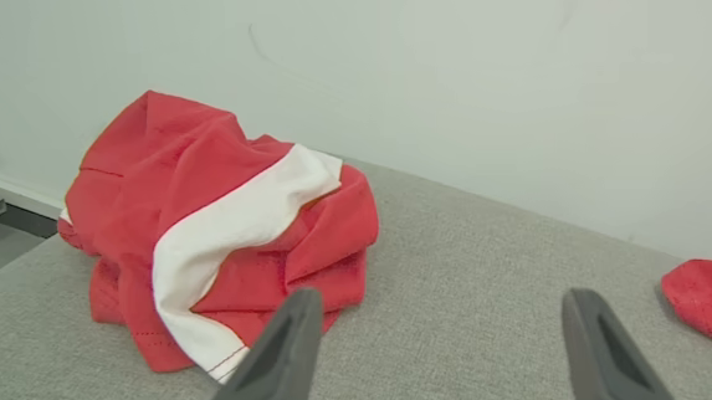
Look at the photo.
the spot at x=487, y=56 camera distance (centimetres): 60.1
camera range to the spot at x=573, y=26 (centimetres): 56.5
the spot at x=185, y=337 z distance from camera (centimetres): 25.6
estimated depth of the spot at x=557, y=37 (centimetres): 57.4
